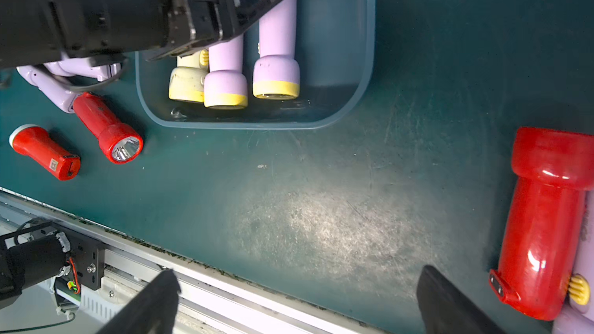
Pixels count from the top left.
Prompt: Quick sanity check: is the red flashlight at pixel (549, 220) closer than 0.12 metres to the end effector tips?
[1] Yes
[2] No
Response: 2

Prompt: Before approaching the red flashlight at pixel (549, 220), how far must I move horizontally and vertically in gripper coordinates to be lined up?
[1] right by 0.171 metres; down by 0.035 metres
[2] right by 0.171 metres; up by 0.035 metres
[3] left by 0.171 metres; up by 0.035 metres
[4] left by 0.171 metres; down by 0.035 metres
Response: 1

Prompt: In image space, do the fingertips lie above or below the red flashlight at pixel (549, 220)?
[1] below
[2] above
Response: 1

